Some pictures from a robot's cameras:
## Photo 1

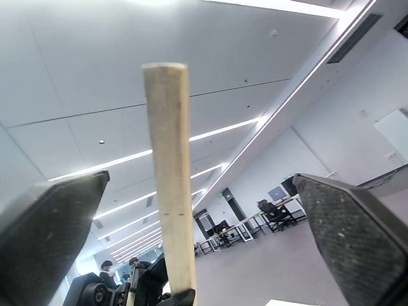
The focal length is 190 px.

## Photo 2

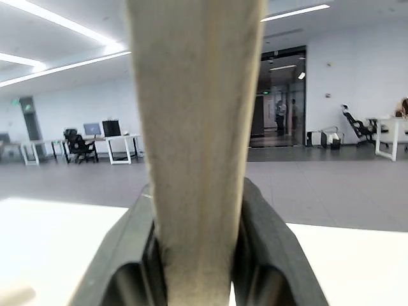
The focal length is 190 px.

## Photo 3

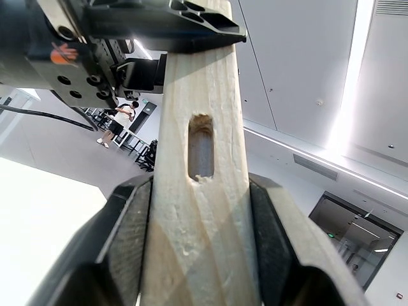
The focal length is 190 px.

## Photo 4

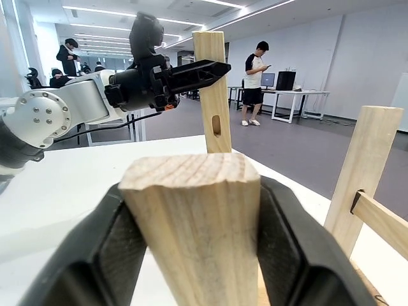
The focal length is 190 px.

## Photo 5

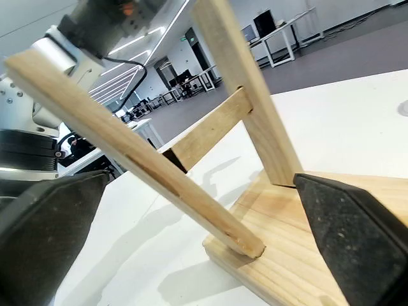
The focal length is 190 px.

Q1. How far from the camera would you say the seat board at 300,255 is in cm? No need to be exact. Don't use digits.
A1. Fifteen centimetres

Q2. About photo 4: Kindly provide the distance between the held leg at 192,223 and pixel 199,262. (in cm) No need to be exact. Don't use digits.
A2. Two centimetres

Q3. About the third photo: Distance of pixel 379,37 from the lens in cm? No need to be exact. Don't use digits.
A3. One hundred thirty-four centimetres

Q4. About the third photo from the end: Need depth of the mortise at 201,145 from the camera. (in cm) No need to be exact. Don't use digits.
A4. Nine centimetres

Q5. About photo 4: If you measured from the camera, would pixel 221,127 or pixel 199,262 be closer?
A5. Pixel 199,262

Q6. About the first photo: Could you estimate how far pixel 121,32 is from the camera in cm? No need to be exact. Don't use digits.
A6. One hundred forty-nine centimetres

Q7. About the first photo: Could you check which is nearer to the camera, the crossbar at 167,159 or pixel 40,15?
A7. The crossbar at 167,159

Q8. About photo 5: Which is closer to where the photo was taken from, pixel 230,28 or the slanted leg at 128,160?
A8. The slanted leg at 128,160

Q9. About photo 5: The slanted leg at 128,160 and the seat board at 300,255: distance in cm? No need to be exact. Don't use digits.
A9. Fourteen centimetres

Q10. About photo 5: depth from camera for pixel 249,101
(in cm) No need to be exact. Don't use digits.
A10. Nineteen centimetres

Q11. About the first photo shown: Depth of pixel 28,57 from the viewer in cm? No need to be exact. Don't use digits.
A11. One hundred thirty-three centimetres

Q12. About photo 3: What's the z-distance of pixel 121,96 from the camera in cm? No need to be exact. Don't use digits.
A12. Sixteen centimetres

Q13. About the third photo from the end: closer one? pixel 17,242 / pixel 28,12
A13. Pixel 28,12

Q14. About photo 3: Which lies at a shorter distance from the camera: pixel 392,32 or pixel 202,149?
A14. Pixel 202,149

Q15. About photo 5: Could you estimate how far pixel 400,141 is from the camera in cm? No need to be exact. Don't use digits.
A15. Twenty-one centimetres

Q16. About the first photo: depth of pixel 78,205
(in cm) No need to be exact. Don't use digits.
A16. Seven centimetres

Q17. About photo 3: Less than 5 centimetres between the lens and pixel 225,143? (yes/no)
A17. No

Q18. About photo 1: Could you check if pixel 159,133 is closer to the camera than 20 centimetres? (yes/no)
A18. Yes

